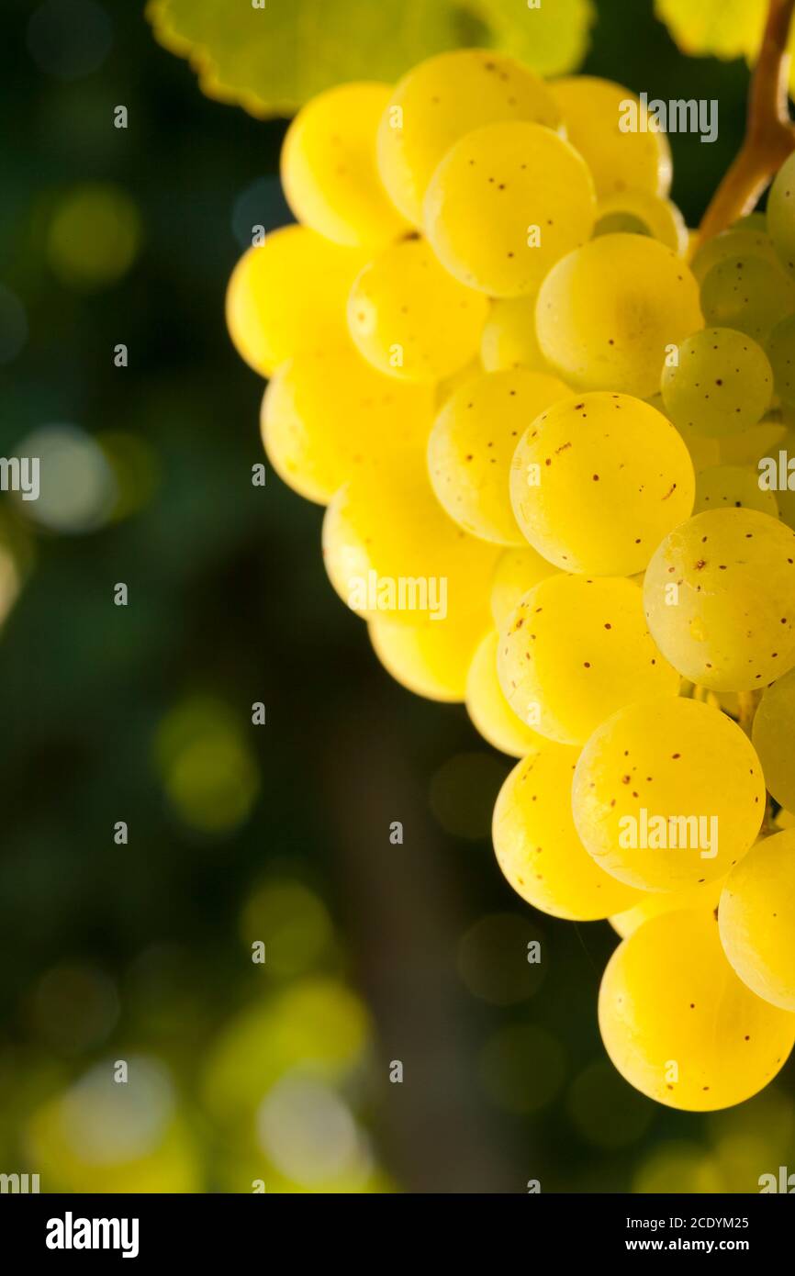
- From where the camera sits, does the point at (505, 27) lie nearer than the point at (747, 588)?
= Nope.
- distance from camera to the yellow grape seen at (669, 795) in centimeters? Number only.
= 13.2
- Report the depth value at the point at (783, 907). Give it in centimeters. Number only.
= 13.2
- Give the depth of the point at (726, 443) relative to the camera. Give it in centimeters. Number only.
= 14.9
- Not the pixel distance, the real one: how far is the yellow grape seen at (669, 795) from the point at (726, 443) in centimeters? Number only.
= 3.5
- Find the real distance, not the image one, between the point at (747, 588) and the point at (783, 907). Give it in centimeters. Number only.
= 2.4
